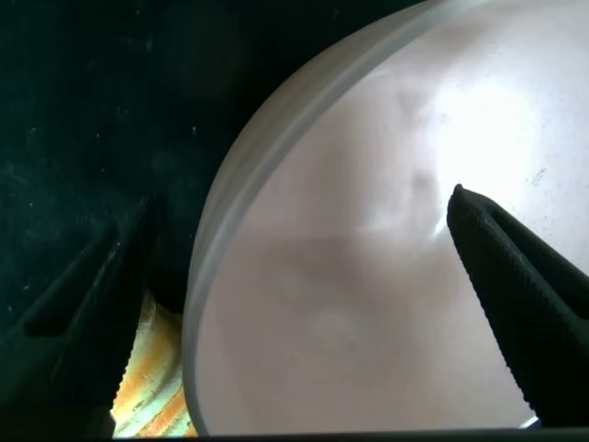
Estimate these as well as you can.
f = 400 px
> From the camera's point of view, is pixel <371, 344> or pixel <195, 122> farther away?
pixel <371, 344>
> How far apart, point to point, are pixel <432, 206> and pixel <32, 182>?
around 6 inches
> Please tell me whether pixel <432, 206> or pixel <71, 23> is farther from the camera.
pixel <432, 206>
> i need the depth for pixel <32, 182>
around 5 inches
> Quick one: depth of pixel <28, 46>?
around 4 inches
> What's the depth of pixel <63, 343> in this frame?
around 3 inches
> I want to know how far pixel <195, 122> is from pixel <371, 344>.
around 4 inches
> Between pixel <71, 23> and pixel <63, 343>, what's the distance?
around 3 inches
